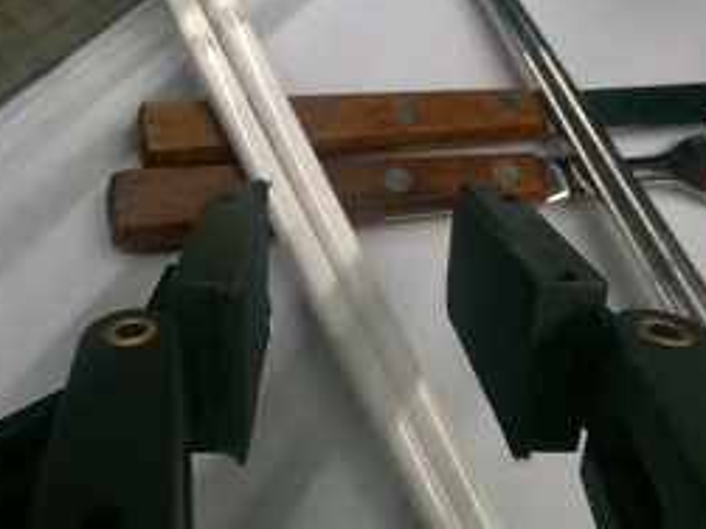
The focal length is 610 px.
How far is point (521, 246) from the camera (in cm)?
7.8
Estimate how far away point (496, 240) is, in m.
0.082
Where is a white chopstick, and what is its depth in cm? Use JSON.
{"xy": [313, 226], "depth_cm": 10.6}
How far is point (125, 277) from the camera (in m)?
0.126
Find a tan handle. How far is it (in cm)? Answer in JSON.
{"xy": [361, 122], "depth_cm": 14.0}
